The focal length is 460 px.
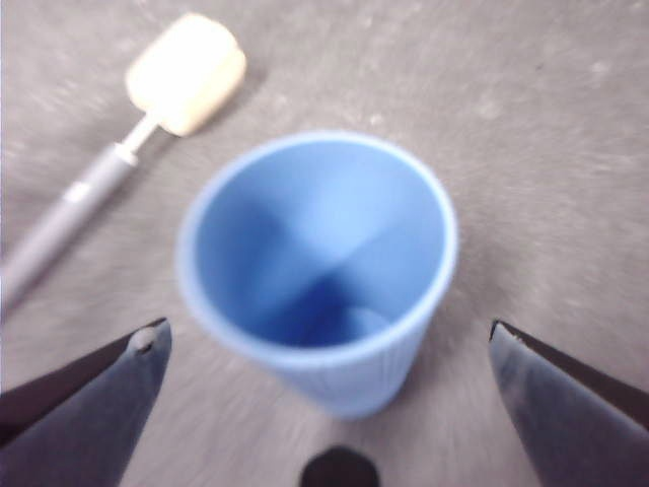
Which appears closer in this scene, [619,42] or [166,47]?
[166,47]

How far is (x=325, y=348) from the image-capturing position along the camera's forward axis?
222 mm

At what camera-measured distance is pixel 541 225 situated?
251mm

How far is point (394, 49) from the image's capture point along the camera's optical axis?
14.19 inches

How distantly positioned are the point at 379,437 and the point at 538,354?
130mm

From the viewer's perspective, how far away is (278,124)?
327mm

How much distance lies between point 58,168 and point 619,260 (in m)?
0.358

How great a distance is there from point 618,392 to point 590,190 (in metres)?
0.218

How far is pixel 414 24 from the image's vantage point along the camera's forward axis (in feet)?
1.231

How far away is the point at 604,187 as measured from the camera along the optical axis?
0.260 m

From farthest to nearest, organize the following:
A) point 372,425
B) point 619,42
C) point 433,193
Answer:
point 619,42 > point 372,425 > point 433,193

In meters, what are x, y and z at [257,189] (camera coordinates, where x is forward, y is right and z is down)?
(0.162, -0.027, -0.019)

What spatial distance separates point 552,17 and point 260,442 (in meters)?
0.365

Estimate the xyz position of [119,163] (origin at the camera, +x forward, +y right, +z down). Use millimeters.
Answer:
(291, -135, -50)

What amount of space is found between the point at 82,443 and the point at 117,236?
0.751 ft

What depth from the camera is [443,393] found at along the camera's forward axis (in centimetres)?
20.8

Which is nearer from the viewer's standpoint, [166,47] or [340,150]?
[340,150]

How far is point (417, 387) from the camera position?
21.1 cm

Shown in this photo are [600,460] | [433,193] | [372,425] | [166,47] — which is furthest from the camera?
[166,47]

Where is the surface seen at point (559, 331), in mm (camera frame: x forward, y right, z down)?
(217, 107, 42)

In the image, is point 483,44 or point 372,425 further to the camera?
point 483,44

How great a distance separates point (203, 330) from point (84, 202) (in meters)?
0.116

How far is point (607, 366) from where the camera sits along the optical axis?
206 millimetres
